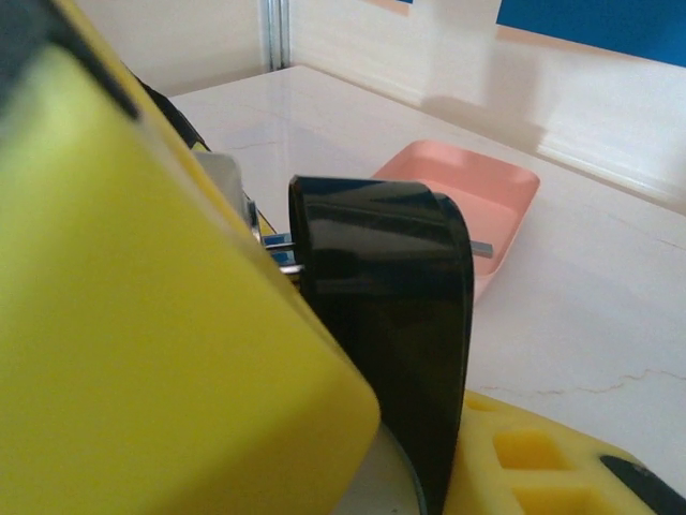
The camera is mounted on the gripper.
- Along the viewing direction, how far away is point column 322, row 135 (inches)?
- That's 20.8 inches.
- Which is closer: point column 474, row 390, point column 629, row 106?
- It looks like point column 474, row 390 is nearer.
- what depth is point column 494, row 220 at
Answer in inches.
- Maybe 15.9 inches.
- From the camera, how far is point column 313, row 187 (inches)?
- It's about 2.3 inches away.
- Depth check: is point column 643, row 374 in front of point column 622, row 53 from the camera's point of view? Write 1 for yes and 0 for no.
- 1
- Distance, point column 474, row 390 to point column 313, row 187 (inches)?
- Estimated: 9.7 inches.
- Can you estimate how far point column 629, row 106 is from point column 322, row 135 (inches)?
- Around 13.4 inches, point to point.
